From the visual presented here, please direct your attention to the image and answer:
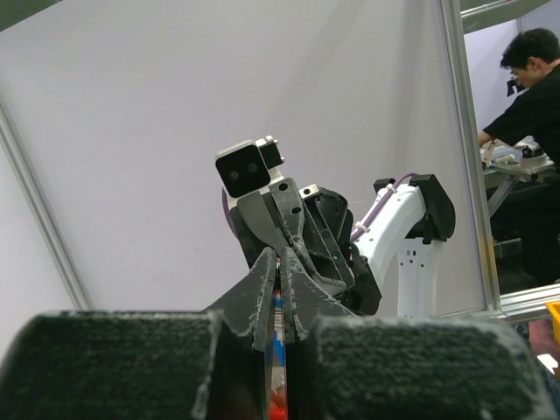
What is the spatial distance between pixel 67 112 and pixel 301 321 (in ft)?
2.995

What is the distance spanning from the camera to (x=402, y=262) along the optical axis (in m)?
0.557

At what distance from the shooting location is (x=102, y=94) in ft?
2.533

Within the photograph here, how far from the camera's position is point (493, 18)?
2.504m

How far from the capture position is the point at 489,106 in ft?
9.416

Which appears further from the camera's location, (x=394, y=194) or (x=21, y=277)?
(x=21, y=277)

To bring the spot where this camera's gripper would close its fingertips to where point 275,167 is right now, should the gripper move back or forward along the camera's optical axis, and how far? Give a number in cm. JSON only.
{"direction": "forward", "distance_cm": 17.0}

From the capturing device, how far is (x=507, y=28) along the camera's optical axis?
2742 mm

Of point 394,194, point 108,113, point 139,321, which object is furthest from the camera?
point 108,113

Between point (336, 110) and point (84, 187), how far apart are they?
0.629 metres

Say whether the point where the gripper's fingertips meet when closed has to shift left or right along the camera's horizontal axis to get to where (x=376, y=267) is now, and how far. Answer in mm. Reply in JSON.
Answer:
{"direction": "right", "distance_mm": 117}

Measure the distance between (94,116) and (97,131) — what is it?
34 millimetres

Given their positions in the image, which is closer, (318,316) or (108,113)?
(318,316)

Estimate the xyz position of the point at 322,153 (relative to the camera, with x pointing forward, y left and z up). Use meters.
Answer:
(0.767, -0.094, 0.134)

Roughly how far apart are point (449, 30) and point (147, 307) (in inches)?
37.54

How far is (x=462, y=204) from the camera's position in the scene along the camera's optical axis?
0.775 meters

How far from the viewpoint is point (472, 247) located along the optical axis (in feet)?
2.632

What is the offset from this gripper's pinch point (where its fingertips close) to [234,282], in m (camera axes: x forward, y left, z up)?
(0.704, 0.115, -0.153)

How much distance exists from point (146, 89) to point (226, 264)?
0.443 m

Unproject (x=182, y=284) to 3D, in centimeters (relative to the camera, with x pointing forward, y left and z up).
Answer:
(87.0, 24.9, -18.1)

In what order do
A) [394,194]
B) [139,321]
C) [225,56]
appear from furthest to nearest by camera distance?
[225,56] → [394,194] → [139,321]

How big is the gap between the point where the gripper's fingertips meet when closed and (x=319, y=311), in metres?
0.070

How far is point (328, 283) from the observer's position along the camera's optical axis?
0.743 feet

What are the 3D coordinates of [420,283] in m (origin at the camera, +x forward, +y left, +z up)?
(0.537, -0.220, -0.109)

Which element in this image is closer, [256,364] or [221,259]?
[256,364]

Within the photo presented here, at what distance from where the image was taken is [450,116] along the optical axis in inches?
28.72

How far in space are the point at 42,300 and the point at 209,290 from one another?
396 millimetres
